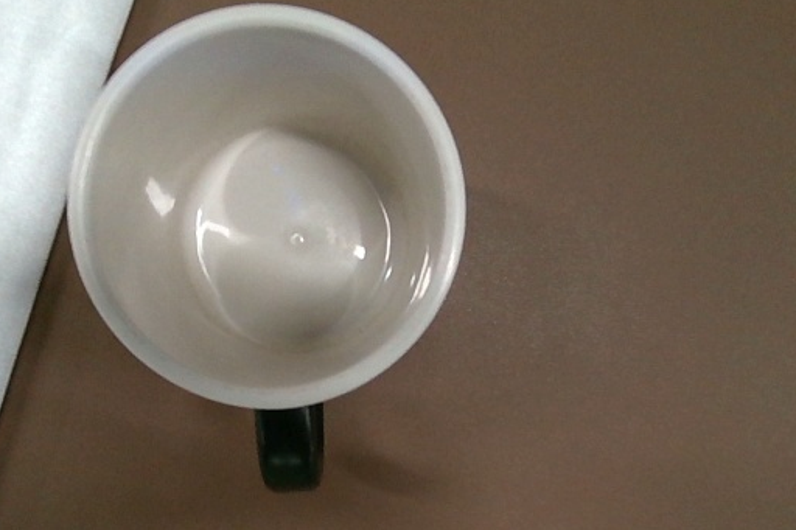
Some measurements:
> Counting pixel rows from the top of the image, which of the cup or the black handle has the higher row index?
The black handle
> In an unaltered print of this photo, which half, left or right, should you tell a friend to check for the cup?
Left
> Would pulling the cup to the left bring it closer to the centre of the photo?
No
